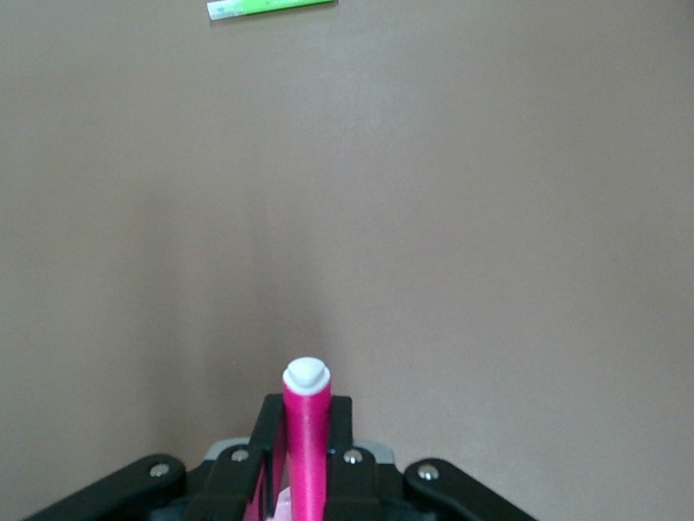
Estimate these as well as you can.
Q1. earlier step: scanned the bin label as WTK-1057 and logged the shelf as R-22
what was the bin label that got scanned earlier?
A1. it was WTK-1057

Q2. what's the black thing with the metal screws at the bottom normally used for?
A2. it's a gripper, used for grabbing and holding objects.

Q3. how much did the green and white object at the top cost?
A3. i can't tell its price from a photo.

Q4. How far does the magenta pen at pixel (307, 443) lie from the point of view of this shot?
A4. 13.9 centimetres

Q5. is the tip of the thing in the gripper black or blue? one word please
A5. white

